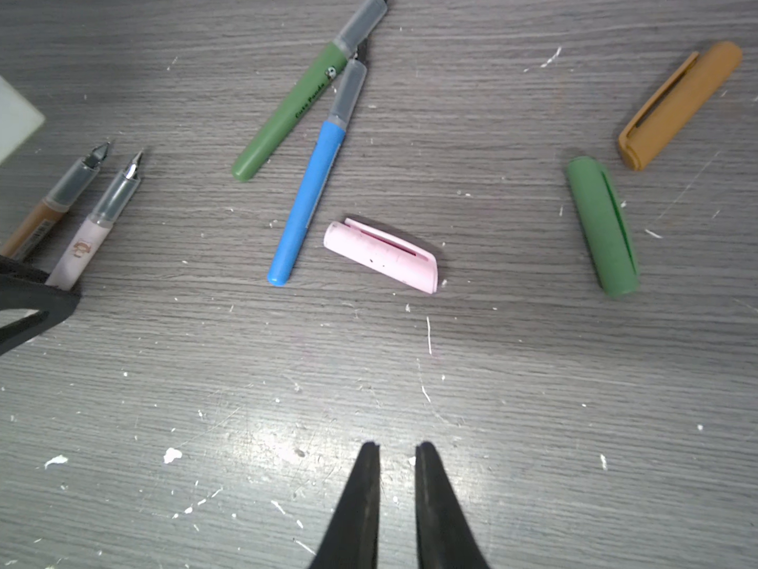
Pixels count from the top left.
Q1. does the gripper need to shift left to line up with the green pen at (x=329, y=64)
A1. Yes.

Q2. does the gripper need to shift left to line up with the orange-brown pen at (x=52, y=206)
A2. Yes.

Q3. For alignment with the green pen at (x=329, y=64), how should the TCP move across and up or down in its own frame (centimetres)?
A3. 3.9cm to the left / 8.9cm up.

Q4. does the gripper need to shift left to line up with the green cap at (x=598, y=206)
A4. No.

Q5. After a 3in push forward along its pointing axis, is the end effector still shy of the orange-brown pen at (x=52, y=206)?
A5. Yes.

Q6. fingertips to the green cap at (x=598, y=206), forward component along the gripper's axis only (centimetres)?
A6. About 8.4cm.

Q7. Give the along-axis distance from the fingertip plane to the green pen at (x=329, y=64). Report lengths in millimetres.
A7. About 135mm.

